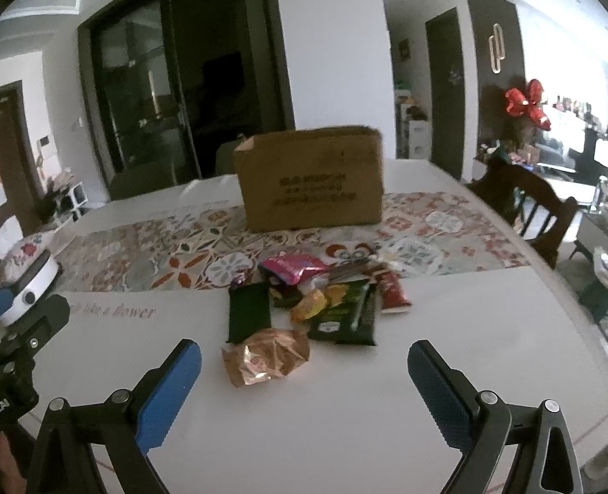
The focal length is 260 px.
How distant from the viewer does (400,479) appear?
4.94 inches

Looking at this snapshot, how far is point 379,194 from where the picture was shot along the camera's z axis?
1.334ft

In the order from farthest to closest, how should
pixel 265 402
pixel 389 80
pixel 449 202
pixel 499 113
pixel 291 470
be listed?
pixel 499 113 > pixel 389 80 > pixel 449 202 > pixel 265 402 > pixel 291 470

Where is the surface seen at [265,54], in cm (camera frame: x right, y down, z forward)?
(-23.8, -121.5, 131.0)

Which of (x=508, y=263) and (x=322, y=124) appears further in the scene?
(x=322, y=124)

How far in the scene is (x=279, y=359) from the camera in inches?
8.30

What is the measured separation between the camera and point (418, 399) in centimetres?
18.2

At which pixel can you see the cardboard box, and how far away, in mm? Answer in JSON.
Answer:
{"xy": [311, 180], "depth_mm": 402}

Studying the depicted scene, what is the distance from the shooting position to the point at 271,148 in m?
0.377

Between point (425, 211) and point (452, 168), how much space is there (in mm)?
2919

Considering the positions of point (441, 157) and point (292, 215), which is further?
point (441, 157)

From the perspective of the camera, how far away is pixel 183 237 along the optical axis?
0.500 m

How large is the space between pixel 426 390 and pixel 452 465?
136 mm

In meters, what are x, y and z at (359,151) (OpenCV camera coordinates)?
(0.082, -0.144, 0.370)

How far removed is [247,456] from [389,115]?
1.662m

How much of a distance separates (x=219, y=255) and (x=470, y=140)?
2.789 metres

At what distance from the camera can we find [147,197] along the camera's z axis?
842mm

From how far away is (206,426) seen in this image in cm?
17.9
